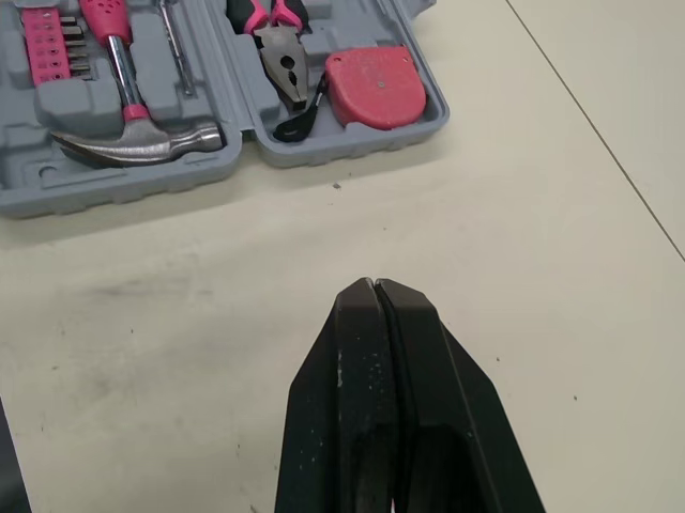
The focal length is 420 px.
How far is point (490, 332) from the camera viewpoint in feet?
0.763

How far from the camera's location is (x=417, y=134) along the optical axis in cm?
24.5

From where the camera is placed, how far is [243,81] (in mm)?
225

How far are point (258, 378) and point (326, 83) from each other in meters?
0.169

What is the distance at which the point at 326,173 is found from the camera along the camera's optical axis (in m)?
0.238

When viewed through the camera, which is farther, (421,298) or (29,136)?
(29,136)

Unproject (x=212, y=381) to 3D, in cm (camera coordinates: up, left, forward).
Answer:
(-5.5, 6.1, 19.0)

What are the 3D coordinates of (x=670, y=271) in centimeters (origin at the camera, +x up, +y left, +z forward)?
(-0.8, -22.7, 28.9)

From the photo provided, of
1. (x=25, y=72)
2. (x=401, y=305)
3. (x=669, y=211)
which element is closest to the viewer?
(x=401, y=305)

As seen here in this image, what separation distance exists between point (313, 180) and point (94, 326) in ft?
0.426

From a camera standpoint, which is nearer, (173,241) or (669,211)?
(173,241)

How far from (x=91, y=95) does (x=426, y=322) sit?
0.212 m

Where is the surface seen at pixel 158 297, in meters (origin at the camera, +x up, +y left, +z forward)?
(-0.018, 0.088, 0.196)

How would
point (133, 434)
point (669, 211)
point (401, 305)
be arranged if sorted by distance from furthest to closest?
point (669, 211)
point (133, 434)
point (401, 305)

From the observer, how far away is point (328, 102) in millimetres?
244

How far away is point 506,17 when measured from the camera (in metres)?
0.333

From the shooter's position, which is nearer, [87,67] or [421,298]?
[421,298]

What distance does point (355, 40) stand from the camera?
0.861ft

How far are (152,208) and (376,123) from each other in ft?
0.422

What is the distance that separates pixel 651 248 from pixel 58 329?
1.185 ft

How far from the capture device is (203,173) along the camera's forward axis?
0.677 feet

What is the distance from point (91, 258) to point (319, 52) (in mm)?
172

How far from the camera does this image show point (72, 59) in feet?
0.705
